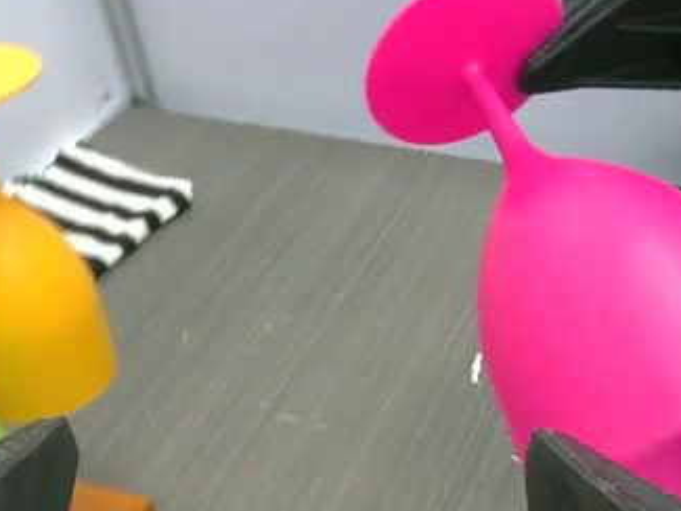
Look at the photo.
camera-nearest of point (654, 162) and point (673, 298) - Point (673, 298).
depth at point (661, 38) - 31.4cm.
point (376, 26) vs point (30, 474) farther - Point (376, 26).
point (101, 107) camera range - 103.6cm.
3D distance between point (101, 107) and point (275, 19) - 25.8cm.
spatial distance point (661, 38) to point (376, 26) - 60.0cm.
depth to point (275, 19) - 93.6cm.
